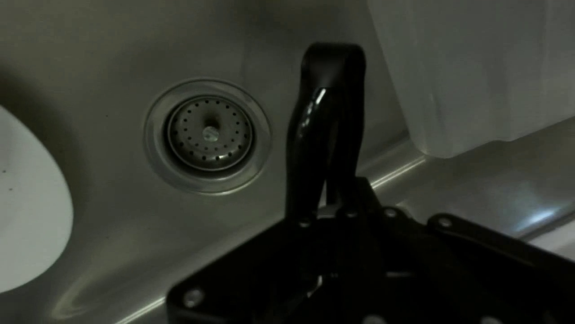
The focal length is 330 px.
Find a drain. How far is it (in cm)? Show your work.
Position in the image: (210, 136)
Opposite edges: (176, 155), (242, 111)
Size in pixels = sqrt((242 - 176)^2 + (155 - 111)^2) = 79 px
Real size ≈ 7.8 cm
Depth = focal length * real size / size in pixels = 330 * 7.8 / 79 = 32.6 cm
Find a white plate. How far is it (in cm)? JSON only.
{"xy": [37, 212], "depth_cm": 28.9}
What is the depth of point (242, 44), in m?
0.266
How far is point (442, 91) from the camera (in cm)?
23.3
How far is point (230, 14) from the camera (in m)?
0.253
